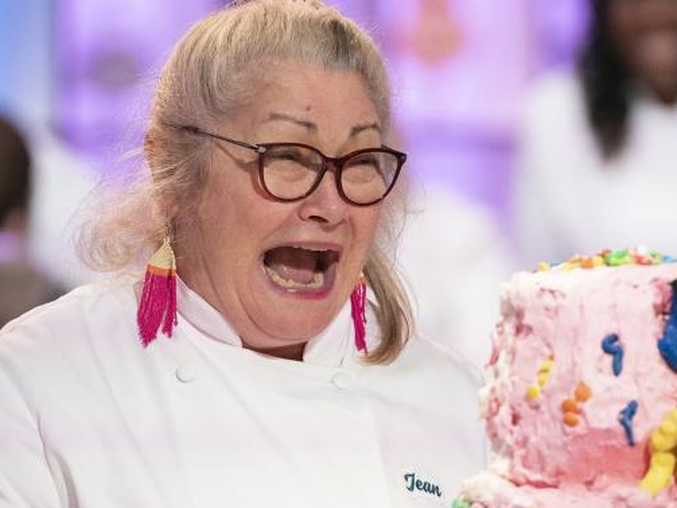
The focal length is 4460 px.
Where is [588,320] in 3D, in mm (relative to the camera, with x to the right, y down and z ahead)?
(191, 50, 3400)

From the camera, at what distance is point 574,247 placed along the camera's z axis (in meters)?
9.33

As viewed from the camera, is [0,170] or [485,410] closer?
[485,410]

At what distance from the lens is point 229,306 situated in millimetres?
4559

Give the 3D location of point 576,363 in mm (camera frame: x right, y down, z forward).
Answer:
(182, 83, 3402)

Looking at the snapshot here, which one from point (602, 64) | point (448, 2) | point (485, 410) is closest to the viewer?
point (485, 410)

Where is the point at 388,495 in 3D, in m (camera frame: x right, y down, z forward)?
(0.05, 0.25, 4.54)

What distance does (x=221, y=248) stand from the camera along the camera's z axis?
4528 millimetres

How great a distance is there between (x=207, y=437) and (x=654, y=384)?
1.17 m

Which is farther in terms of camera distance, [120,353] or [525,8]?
[525,8]

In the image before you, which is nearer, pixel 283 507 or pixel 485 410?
pixel 485 410

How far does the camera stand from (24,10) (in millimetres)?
12322

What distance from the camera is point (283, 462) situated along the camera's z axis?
14.7 ft

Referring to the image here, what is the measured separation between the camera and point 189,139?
15.0ft

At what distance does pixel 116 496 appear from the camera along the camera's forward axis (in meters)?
4.35

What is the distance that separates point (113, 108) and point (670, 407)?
9117 mm

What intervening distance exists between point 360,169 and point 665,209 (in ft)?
16.4

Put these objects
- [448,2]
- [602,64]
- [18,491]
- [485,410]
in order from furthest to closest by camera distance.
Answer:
[448,2] → [602,64] → [18,491] → [485,410]

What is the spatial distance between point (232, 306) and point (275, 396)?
10 centimetres

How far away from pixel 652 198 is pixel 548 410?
606 cm

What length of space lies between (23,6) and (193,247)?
25.5 feet

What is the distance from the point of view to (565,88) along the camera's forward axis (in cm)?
961

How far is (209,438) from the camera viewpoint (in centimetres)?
447
